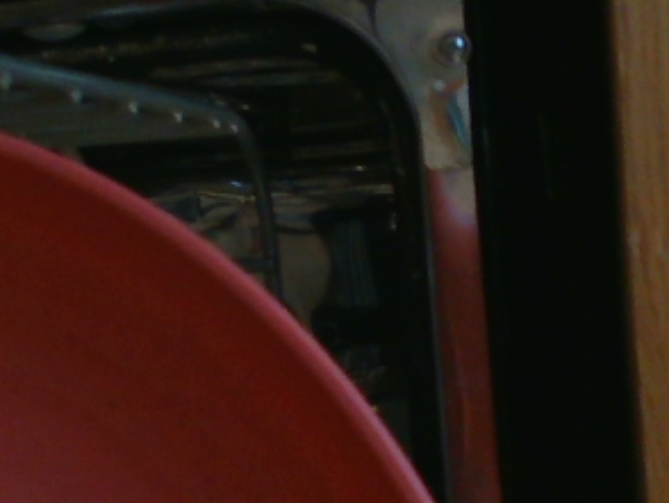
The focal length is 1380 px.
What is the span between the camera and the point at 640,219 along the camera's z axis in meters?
0.31

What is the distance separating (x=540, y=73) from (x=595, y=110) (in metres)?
0.03

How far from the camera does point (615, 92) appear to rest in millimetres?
306

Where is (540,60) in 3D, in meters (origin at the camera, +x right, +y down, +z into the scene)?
(0.049, -0.045, 0.334)

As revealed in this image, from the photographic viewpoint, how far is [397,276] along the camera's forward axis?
0.36 meters

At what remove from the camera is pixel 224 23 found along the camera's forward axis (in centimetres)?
34.4

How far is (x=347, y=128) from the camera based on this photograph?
36.1cm

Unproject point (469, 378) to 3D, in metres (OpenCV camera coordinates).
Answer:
(0.033, 0.031, 0.343)

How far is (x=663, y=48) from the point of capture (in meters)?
0.30

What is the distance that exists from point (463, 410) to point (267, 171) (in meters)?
0.08

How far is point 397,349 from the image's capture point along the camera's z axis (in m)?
0.36

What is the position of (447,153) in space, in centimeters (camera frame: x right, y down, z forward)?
(2.7, -2.4, 33.5)

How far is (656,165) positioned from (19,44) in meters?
0.16

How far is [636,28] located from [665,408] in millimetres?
83

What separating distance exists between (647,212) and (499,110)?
0.155 ft

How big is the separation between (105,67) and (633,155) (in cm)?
14.1

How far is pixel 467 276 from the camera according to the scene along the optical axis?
1.113 feet

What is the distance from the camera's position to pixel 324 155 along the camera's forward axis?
366 mm
